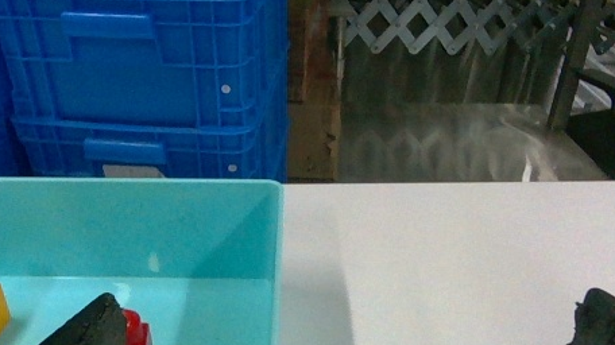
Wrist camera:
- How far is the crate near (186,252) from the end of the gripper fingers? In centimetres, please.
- 38.2 cm
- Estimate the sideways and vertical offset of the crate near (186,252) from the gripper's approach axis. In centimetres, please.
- 10.6 cm left and 21.9 cm down
